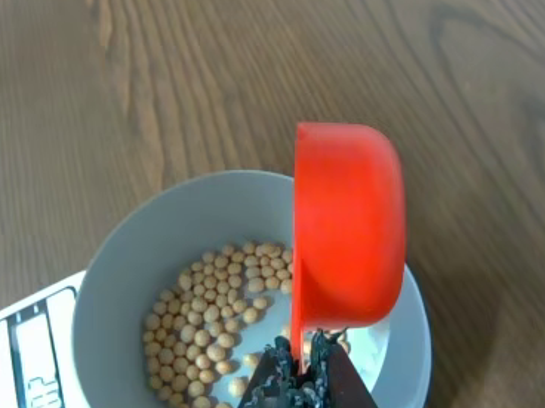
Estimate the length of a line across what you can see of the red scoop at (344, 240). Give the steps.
Actual size ≈ 2.6 cm
Edges: (293, 240), (405, 240)
Apparent size = 405 − 293 = 112 px
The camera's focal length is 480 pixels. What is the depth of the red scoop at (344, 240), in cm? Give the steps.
Distance = focal length × actual size ÷ apparent size = 480 × 2.6 ÷ 112 = 11.1 cm
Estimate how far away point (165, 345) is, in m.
0.21
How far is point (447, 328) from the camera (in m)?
0.25
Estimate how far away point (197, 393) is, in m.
0.20
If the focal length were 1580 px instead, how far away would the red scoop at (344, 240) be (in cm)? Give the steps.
Distance = focal length × actual size ÷ apparent size = 1580 × 2.6 ÷ 112 = 36.7 cm
